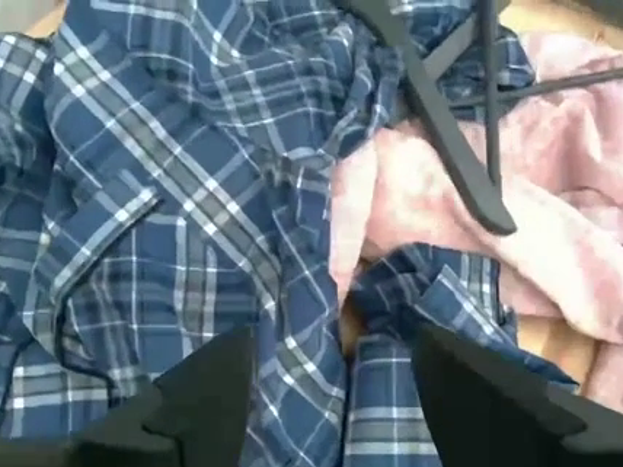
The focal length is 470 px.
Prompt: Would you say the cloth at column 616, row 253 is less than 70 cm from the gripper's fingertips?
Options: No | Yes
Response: Yes

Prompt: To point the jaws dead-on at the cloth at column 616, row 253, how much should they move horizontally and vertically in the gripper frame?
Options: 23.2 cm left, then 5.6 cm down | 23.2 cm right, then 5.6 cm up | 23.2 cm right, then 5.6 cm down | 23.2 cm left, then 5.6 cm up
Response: 23.2 cm right, then 5.6 cm down

